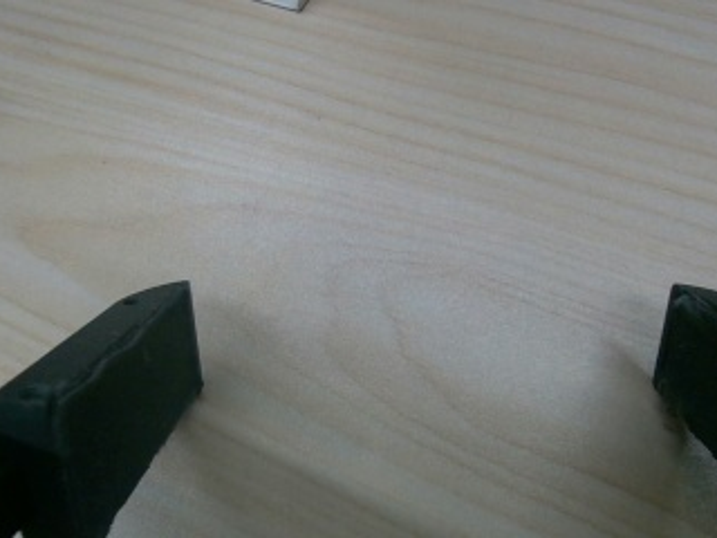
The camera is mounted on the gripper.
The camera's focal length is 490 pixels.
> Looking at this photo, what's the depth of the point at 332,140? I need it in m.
About 0.127 meters.
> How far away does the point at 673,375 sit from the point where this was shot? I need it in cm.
It's about 7.9 centimeters away.
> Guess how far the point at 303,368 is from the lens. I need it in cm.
Estimated at 9.9 centimeters.
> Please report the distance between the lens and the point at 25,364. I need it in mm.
Approximately 102 millimeters.
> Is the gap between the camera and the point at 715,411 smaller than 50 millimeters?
no
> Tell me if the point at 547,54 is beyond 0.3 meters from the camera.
no
